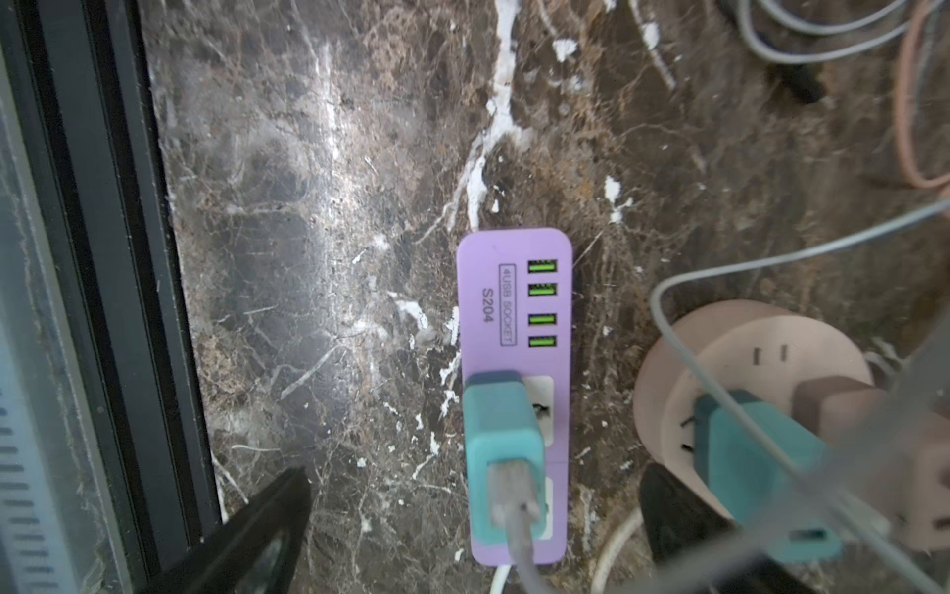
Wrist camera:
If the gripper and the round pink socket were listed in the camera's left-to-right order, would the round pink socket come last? yes
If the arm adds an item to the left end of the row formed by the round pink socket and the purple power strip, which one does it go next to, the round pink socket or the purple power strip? the purple power strip
